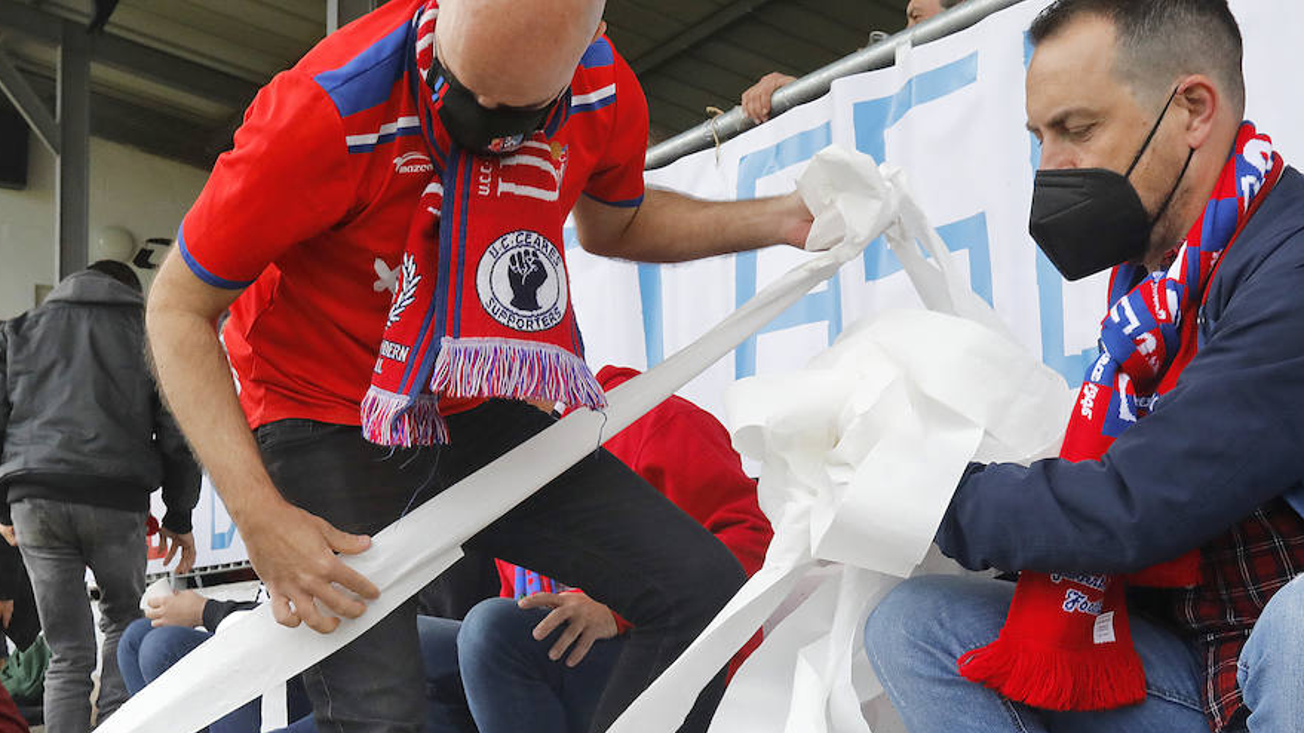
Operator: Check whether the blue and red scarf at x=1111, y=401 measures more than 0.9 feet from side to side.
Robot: Nope.
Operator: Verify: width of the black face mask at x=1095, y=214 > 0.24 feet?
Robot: Yep.
